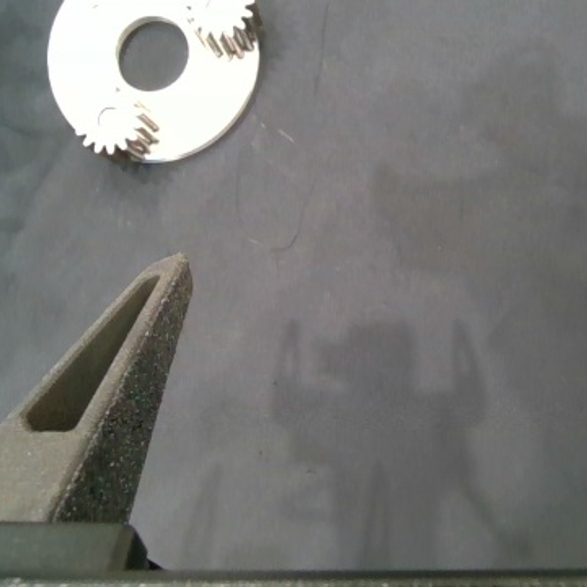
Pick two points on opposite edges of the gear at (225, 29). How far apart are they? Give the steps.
Actual span ~ 3.9 cm
Edges: (194, 29), (258, 29)
Span in pixels = 258 - 194 = 64 px
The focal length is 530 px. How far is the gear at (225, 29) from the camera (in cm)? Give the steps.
Distance from the camera = focal length * actual span / span in pixels = 530 * 3.9 / 64 = 32.3 cm
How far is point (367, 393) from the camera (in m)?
0.330
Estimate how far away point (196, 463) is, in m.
0.335
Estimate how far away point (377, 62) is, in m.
0.336
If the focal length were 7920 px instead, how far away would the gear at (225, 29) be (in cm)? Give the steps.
Distance from the camera = focal length * actual span / span in pixels = 7920 * 3.9 / 64 = 482.6 cm
